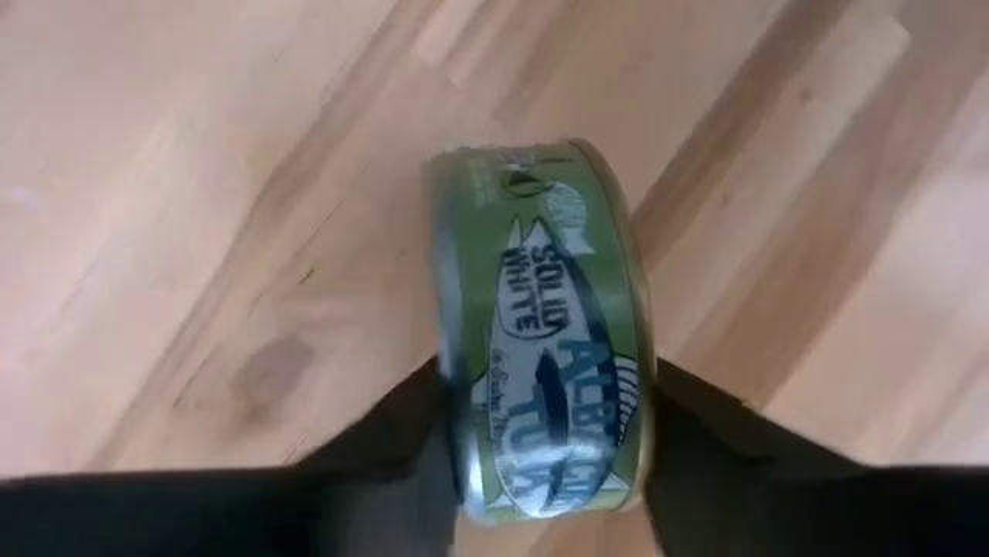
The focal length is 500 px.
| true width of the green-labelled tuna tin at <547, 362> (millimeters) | 33 |
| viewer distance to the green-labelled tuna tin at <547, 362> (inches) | 3.1 |
